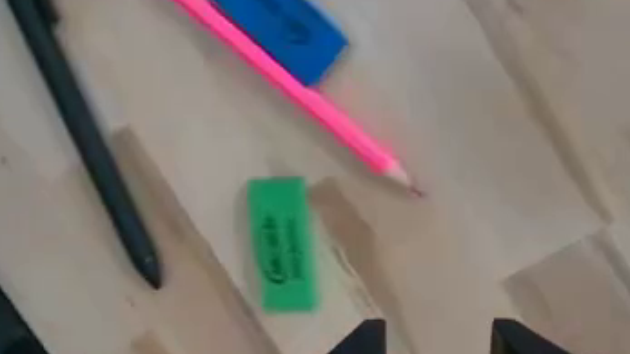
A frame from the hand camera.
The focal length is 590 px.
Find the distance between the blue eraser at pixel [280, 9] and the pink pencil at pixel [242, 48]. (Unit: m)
0.018 meters

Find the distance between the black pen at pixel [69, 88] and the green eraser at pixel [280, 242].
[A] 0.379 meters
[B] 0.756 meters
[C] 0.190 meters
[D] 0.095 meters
[D]

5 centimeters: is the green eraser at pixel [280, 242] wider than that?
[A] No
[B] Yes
[A]

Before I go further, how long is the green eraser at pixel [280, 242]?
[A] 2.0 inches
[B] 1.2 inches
[A]

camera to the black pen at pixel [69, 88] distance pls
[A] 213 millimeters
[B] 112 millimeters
[A]

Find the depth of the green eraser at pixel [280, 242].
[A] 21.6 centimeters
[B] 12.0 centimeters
[A]

